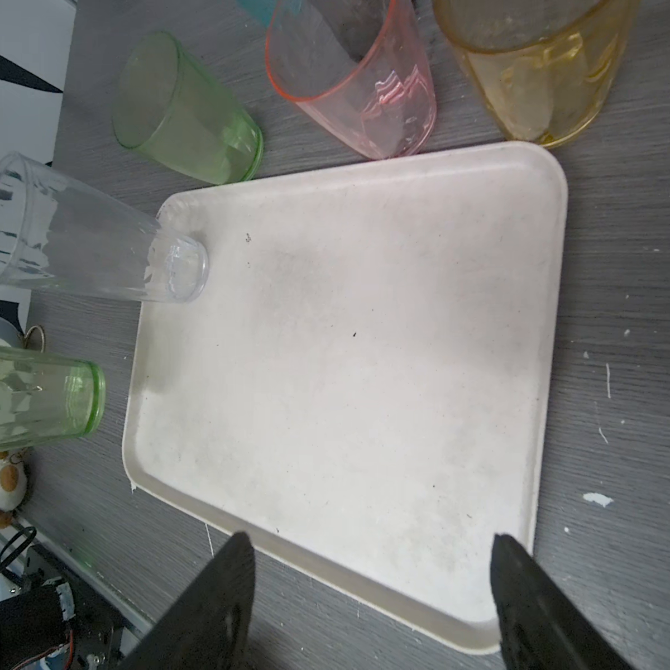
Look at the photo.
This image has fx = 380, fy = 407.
Determine the axial distance between the fingertips and the tray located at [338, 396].
Answer: 0.161 meters
Estimate the sideways and vertical offset of the tall green tumbler located at [181, 119] from the gripper's line of sight.
Answer: 0.142 meters left, 0.098 meters up
Does the tray lie left or right of the jaws?
Answer: left
how far is the tall green tumbler located at [181, 119] in front of gripper along the direction its pointing
Answer: 0.237 meters
